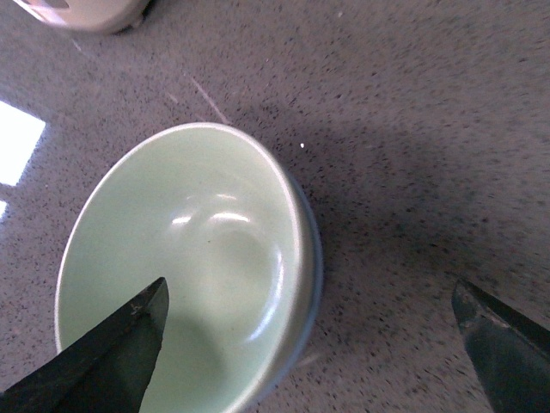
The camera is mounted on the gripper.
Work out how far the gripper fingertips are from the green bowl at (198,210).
Around 13.6 centimeters.
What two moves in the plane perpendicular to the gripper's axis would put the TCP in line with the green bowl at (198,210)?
Left: 5.8 centimeters and down: 4.1 centimeters.
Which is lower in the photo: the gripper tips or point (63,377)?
Point (63,377).
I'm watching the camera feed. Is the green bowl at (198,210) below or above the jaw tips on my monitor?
Above.
